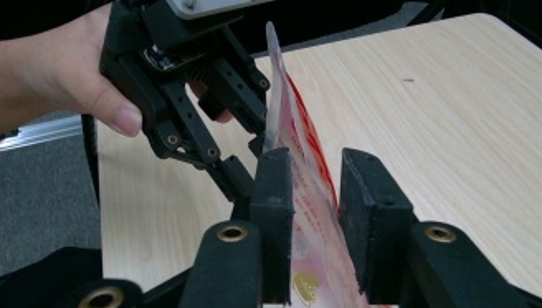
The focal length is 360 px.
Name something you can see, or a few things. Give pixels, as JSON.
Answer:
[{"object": "bag", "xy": [299, 143]}]

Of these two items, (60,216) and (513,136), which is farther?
(60,216)

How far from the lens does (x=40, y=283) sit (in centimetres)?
37.7

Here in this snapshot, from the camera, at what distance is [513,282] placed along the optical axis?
0.286 m

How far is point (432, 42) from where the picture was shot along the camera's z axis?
0.507 meters

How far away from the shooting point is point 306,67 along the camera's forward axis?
476 millimetres

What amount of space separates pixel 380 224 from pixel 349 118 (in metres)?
0.348

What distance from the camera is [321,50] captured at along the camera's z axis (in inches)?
19.67

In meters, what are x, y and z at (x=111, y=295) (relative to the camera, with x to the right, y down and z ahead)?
(-0.027, 0.024, 0.061)

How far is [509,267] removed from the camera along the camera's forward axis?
0.294 m

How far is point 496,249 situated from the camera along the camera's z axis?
0.999ft

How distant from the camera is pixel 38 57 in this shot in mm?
221

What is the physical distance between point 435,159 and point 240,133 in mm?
211

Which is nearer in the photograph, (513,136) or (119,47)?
(119,47)

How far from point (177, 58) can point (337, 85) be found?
0.291m

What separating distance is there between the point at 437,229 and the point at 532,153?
388mm

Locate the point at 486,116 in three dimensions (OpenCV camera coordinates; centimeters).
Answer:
(25.2, -4.4, 40.8)
